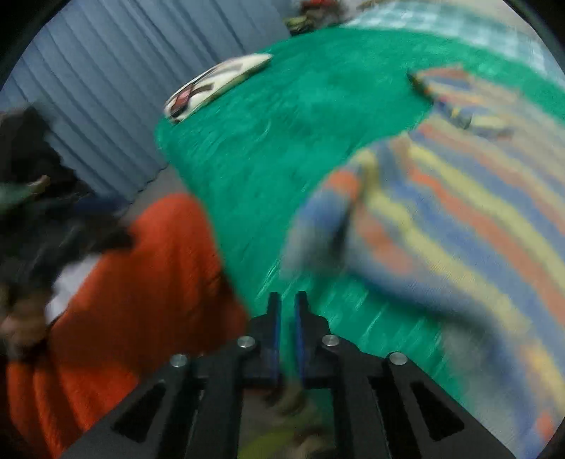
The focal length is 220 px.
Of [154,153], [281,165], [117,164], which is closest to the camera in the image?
[281,165]

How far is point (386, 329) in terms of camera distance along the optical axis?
12.0 cm

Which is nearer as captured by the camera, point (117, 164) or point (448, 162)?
point (448, 162)

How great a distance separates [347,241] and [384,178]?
0.219 ft

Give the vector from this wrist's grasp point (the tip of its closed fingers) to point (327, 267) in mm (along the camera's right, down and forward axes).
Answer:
(31, -16, 32)

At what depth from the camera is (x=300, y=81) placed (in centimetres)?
36.7

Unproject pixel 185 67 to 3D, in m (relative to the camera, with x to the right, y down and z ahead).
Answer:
(-0.856, -1.474, 1.250)

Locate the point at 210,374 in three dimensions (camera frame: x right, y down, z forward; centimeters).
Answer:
(-2.6, 4.7, 6.2)

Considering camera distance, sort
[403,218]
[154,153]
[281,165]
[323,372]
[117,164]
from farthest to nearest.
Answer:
[154,153], [117,164], [281,165], [403,218], [323,372]

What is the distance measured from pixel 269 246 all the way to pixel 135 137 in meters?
1.955

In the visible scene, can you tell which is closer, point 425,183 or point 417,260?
point 417,260

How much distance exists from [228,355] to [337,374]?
4.1cm

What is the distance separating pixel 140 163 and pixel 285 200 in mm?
2008

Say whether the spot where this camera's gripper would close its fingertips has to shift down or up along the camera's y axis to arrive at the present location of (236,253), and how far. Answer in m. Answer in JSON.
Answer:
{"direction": "up", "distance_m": 0.024}

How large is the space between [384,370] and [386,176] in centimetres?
15.4

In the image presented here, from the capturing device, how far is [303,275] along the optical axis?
16.5cm

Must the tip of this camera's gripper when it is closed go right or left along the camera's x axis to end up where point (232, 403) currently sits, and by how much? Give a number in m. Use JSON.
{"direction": "left", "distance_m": 0.017}

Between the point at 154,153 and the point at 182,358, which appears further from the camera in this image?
the point at 154,153

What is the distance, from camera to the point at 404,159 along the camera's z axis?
0.169m

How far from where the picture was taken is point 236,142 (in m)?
0.308

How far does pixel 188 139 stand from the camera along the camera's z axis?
417mm

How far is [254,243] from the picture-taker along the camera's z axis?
0.197 metres

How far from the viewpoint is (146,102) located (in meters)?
1.247

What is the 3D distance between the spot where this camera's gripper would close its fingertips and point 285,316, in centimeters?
3.0

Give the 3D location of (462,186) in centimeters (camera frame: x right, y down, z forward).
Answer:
(15.2, -4.6, 13.5)

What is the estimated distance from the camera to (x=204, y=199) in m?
0.264

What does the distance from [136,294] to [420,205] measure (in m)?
0.289
